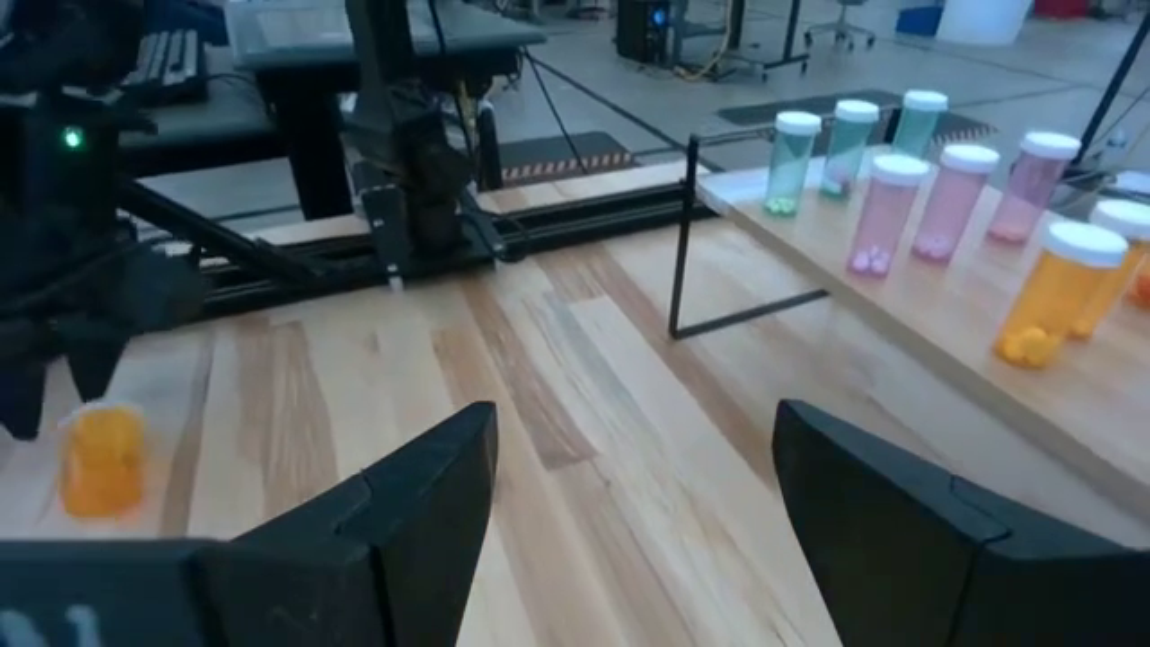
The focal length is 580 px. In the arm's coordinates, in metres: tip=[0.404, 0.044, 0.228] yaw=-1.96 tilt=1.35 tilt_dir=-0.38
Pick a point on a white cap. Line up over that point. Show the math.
White cap: at (1048, 144)
Where the gripper would land: below the picture
Gap right in the picture ≈ 0.250 m
Gap up in the picture ≈ 0.243 m
Picture right, in the arm's axes = (cos(yaw), sin(yaw)) = (cos(-1.96), sin(-1.96)) = (-0.379, -0.925)
Picture up, in the arm's axes = (-sin(yaw), cos(yaw)) = (0.925, -0.379)
Move = gap right × picture right + gap up × picture up = 0.250 × (-0.379, -0.925) + 0.243 × (0.925, -0.379) = (0.130, -0.323) m
Goal = tip + move = (0.404, 0.044) + (0.130, -0.323) = (0.534, -0.279) m
Length of the move = √(0.130² + (-0.323)²) = 0.348 m
Lined up to begin with (within 0.02 m)? 0.348 ≥ 0.02, so no
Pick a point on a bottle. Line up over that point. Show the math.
Bottle: at (1084, 248)
Where the gripper would land: below the picture
Gap right in the picture ≈ 0.188 m
Gap up in the picture ≈ 0.128 m
Picture right, in the arm's axes = (cos(yaw), sin(yaw)) = (cos(-1.96), sin(-1.96)) = (-0.379, -0.925)
Picture up, in the arm's axes = (-sin(yaw), cos(yaw)) = (0.925, -0.379)
Move = gap right × picture right + gap up × picture up = 0.188 × (-0.379, -0.925) + 0.128 × (0.925, -0.379) = (0.047, -0.222) m
Goal = tip + move = (0.404, 0.044) + (0.047, -0.222) = (0.451, -0.178) m
Length of the move = √(0.047² + (-0.222)²) = 0.227 m
Lined up to begin with (within 0.02 m)? 0.227 ≥ 0.02, so no
